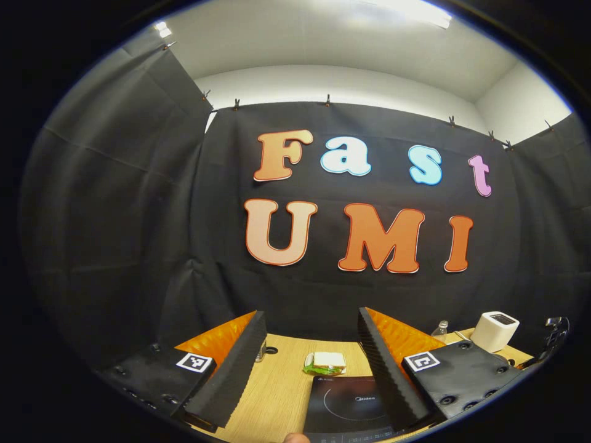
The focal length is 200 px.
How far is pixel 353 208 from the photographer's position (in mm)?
743

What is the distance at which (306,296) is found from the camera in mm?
733

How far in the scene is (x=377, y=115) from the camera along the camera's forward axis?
0.834m

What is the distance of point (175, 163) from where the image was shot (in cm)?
68.9

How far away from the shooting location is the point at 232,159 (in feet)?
2.979

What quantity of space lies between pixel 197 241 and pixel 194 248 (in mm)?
41

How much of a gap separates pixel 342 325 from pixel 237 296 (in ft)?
1.578

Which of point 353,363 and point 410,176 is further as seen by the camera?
point 410,176

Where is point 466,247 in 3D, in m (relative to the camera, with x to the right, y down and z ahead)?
(0.764, 0.134, 0.628)

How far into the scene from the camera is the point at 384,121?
0.819m

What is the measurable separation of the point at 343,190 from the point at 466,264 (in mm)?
703

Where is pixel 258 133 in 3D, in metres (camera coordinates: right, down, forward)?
(-0.197, -0.520, 0.918)

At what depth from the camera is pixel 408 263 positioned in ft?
2.189

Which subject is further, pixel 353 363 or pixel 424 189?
pixel 424 189

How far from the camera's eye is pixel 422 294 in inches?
25.53

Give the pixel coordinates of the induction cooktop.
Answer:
[347,403]

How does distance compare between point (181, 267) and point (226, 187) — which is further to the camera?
point (226, 187)

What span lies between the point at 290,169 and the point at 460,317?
3.914 feet
